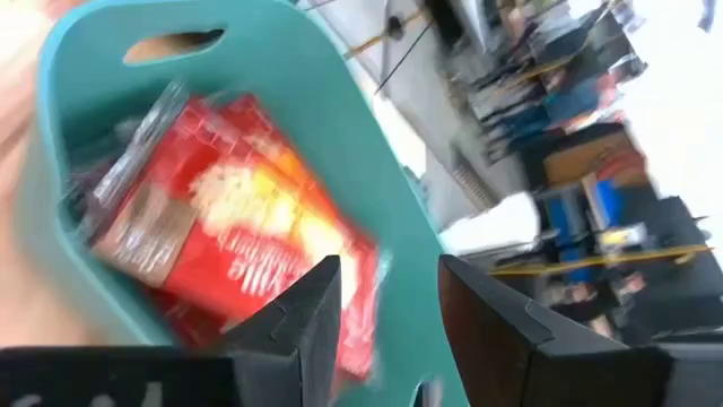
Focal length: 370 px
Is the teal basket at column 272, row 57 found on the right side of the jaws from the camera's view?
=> No.
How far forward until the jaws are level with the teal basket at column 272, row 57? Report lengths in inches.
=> ~5.7 inches.
